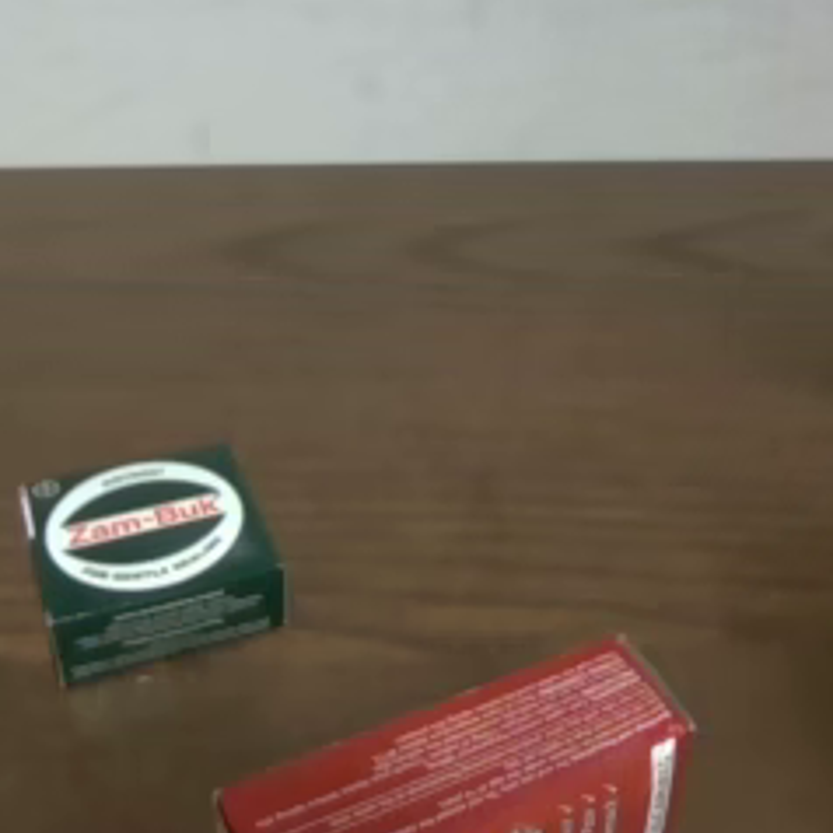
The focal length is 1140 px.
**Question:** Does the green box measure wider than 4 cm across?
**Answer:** yes

